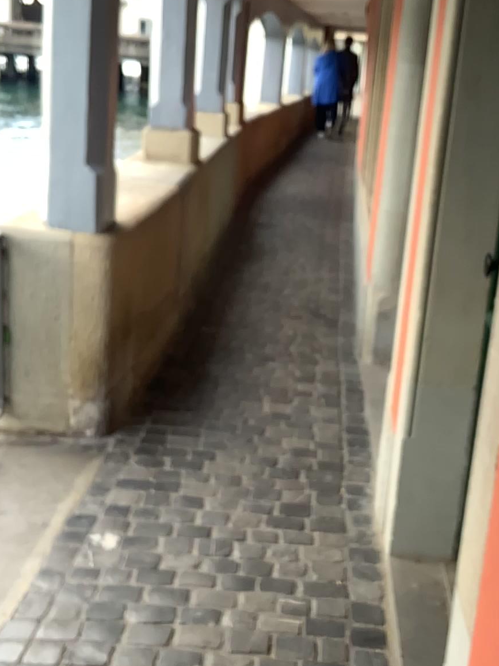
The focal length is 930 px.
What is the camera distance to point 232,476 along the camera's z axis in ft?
10.3

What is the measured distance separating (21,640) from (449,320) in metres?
1.30

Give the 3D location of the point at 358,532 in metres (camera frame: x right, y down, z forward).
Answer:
(0.33, 0.60, 2.80)

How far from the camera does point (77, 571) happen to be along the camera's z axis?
253 cm

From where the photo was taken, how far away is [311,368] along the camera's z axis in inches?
165

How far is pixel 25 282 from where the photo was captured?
325cm

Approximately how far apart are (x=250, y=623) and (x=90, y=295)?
138 cm

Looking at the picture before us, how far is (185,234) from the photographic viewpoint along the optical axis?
4.74 meters

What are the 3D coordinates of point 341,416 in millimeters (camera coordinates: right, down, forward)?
(363, 329, 3669)

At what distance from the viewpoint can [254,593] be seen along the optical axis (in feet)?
8.05

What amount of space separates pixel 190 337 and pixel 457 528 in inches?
93.6

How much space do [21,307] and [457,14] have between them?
1.80 m

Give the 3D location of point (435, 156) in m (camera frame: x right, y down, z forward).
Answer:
(0.47, -0.44, 2.30)

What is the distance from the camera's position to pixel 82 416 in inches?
133

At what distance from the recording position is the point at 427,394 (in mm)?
2438

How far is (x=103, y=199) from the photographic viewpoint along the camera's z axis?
3.25 metres
